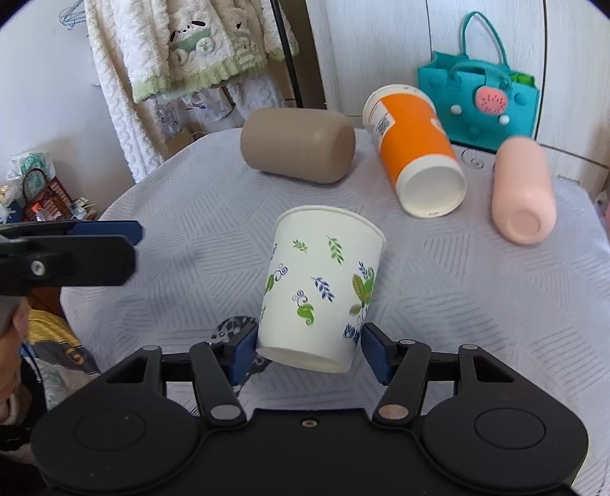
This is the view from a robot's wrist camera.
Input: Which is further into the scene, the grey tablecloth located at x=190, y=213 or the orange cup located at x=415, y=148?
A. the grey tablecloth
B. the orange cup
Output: A. the grey tablecloth
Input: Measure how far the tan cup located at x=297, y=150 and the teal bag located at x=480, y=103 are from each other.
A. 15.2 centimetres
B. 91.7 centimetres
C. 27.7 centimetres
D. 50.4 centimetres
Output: D. 50.4 centimetres
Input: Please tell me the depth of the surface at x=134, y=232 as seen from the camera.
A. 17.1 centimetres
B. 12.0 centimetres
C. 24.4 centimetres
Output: A. 17.1 centimetres
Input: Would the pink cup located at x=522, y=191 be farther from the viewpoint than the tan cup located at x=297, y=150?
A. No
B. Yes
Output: A. No
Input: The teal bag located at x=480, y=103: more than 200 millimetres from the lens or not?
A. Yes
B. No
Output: A. Yes
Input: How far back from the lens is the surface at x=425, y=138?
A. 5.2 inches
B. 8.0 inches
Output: B. 8.0 inches
